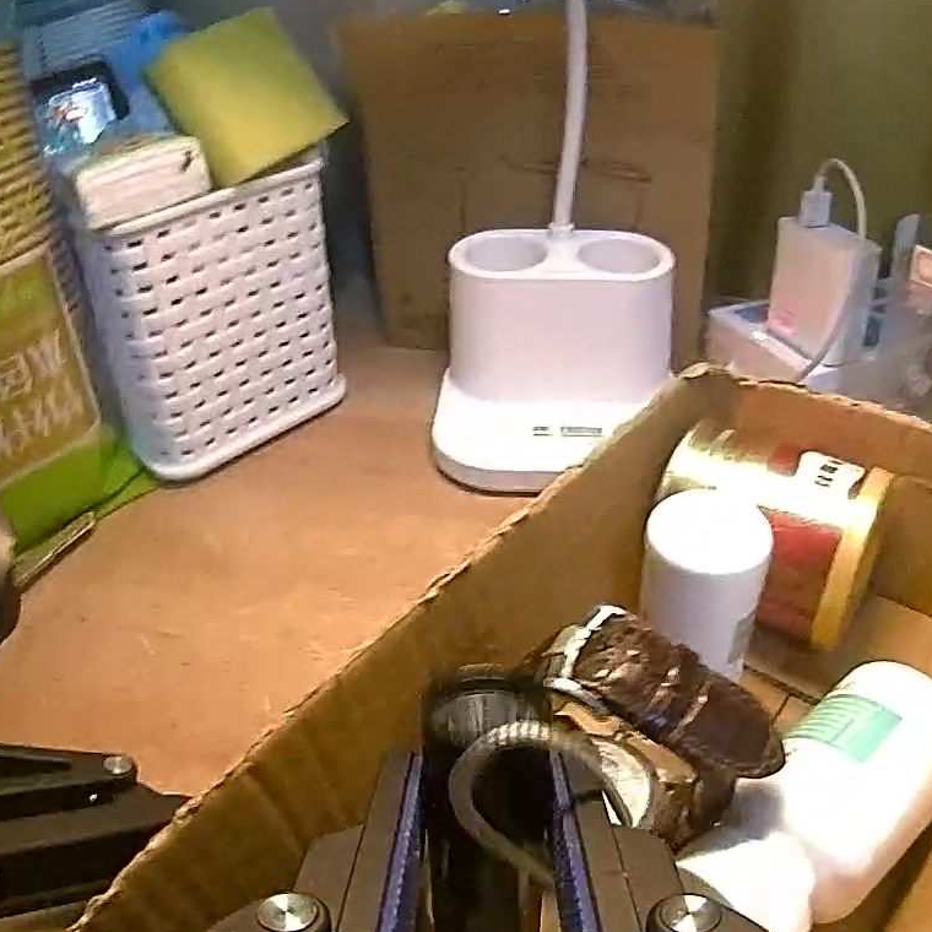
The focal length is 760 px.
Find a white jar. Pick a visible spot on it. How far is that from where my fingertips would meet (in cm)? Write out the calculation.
Where the fingertips would meet: pixel (489, 780), depth ≈ 12.9 cm
White jar: pixel (704, 568), depth ≈ 16.7 cm
Forward = object depth - fingertip depth = 16.7 - 12.9 = 3.8 cm
Right of the fingertips ≈ 4.9 cm
Down from the fingertips ≈ -3.7 cm
Straight-line distance = √(forward² + right² + down²) = √(3.8² + 4.9² + (-3.7)²) = 7.2 cm
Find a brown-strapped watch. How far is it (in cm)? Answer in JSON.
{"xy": [673, 709], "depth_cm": 14.0}
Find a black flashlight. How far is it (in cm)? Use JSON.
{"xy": [486, 874], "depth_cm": 11.3}
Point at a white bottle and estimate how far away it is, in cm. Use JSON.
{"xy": [863, 789], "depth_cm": 14.2}
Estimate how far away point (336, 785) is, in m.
0.151
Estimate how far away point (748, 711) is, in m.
0.143
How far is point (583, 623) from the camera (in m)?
0.154
